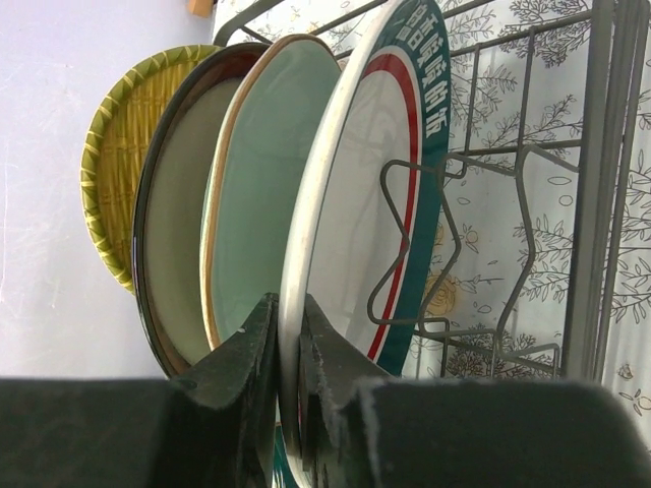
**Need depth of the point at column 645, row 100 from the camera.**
It's roughly 0.215 meters from the lens.

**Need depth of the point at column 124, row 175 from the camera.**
It's roughly 0.248 meters from the lens.

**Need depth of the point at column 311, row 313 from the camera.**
It's roughly 0.117 meters from the lens.

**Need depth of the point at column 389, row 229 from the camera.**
It's roughly 0.234 meters from the lens.

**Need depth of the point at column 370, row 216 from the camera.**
It's roughly 0.215 meters from the lens.

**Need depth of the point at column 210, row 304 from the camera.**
It's roughly 0.149 meters from the lens.

